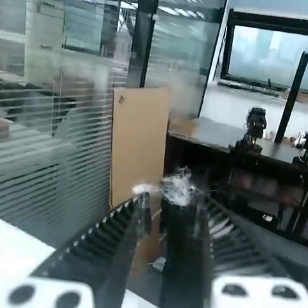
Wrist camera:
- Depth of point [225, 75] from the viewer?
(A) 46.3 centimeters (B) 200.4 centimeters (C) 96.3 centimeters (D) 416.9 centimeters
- (B)
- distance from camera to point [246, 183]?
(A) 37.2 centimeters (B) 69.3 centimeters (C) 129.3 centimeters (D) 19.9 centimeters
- (C)
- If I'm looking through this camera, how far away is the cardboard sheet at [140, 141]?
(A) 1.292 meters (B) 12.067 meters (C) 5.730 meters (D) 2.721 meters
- (A)
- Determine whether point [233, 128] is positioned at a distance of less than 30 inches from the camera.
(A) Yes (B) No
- (B)
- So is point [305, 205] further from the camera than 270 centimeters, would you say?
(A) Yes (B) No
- (B)
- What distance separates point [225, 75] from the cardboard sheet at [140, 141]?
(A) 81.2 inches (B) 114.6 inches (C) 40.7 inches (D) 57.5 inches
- (C)
